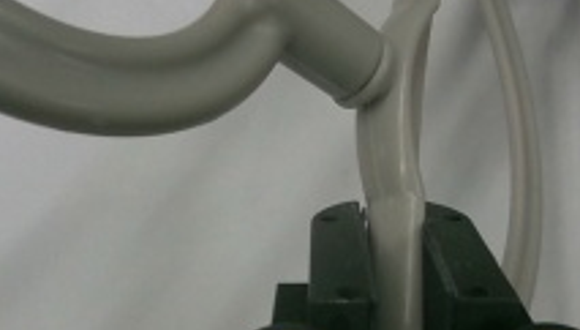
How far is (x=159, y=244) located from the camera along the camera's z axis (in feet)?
0.598

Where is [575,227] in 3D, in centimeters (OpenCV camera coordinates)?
(9.2, 2.0, 18.1)

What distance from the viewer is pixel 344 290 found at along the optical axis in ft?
0.259

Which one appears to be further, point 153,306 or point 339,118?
point 339,118

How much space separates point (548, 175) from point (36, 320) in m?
0.164

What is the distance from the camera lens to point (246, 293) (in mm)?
174

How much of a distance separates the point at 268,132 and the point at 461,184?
0.066 metres

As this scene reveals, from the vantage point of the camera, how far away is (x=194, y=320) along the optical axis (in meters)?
0.170

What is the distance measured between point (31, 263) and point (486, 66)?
0.165 metres

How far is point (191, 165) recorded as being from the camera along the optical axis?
0.195 meters

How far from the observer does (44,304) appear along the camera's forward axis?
0.571 feet

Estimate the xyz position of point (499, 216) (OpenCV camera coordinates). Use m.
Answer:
(0.067, 0.017, 0.184)

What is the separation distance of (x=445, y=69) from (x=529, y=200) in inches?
2.28

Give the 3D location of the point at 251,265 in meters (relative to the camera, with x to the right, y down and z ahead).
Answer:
(-0.011, 0.031, 0.178)

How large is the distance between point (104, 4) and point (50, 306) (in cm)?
11.5

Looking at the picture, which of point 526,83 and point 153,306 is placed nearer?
point 153,306

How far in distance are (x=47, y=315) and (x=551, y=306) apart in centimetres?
14.8

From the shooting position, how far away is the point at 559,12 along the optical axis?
0.222 metres

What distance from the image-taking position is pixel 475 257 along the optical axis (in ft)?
0.276

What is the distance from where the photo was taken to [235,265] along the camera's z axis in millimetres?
178

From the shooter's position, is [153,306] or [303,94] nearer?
[153,306]
